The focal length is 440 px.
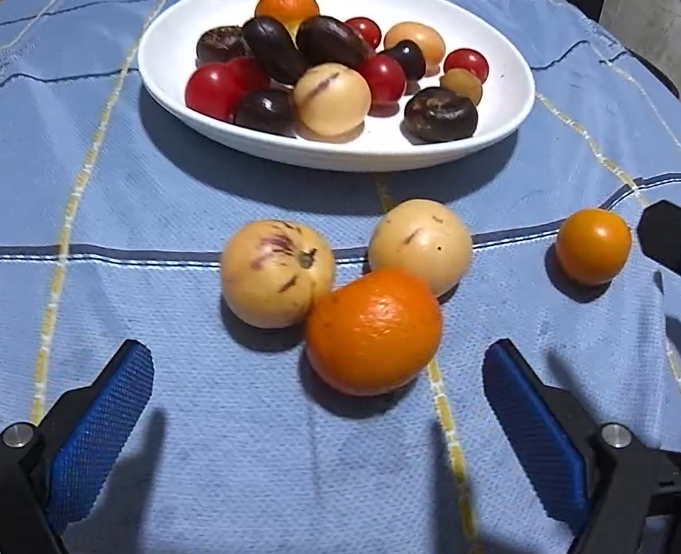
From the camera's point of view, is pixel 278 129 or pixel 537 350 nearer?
pixel 537 350

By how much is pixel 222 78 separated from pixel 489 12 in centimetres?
34.1

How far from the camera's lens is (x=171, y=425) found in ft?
0.47

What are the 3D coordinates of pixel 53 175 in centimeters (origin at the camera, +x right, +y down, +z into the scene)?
(-15.9, -5.2, 19.9)

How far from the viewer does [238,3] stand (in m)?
0.29

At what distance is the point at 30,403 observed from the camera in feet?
0.45

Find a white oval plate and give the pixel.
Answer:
(508, 115)

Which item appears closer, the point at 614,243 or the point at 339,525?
the point at 339,525

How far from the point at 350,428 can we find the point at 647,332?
5.91 inches

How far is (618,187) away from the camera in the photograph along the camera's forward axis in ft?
0.72

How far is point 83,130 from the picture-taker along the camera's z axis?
0.22 metres

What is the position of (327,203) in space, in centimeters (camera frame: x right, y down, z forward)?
(-0.6, -3.5, 20.7)

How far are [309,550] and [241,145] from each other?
6.53 inches

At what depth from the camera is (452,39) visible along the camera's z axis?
0.30 metres

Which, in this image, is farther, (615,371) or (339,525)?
(615,371)

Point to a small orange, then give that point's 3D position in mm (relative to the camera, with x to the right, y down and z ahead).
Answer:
(593,245), at (114, -11, 173)

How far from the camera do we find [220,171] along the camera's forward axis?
0.699 feet

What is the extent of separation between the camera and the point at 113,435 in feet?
0.29

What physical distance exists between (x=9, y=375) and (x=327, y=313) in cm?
13.5
